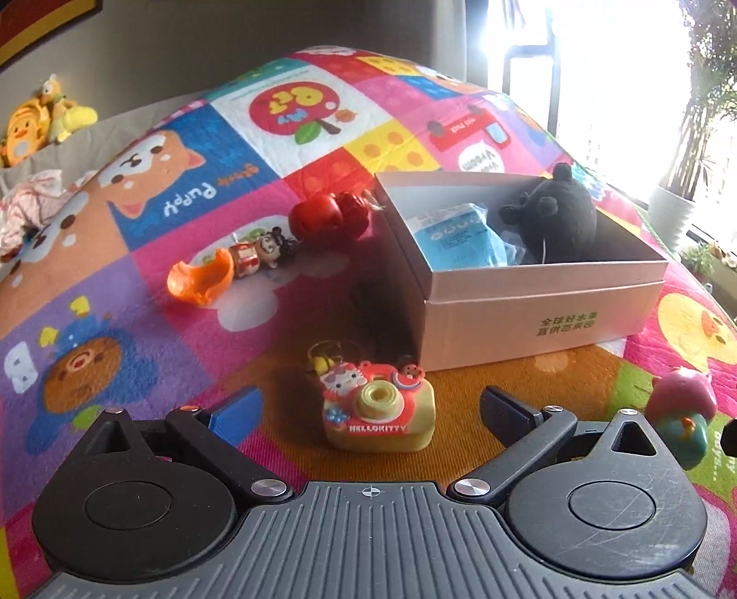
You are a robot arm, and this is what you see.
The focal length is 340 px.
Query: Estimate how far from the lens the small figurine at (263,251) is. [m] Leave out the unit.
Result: 0.288
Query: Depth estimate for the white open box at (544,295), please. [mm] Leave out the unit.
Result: 177
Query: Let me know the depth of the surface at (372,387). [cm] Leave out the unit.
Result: 16.0
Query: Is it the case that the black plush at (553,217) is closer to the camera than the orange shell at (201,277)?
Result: Yes
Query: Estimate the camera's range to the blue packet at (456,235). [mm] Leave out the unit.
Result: 234
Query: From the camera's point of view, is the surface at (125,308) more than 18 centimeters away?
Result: Yes
